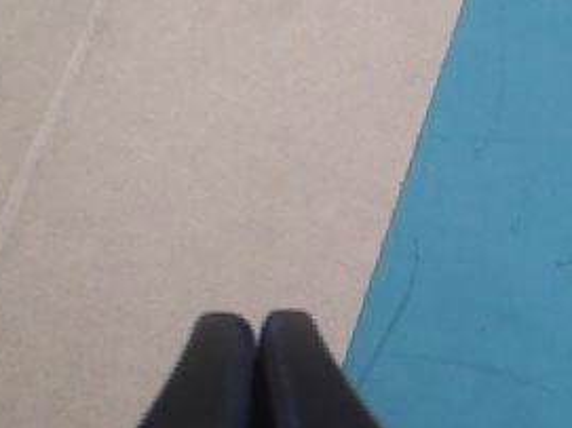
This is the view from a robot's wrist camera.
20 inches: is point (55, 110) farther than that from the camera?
no
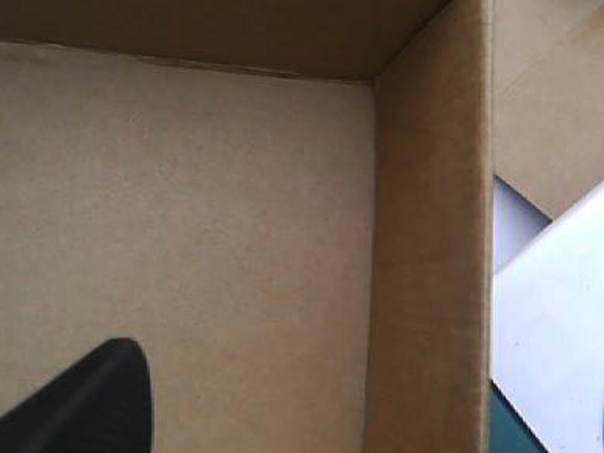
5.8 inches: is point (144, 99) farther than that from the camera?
yes
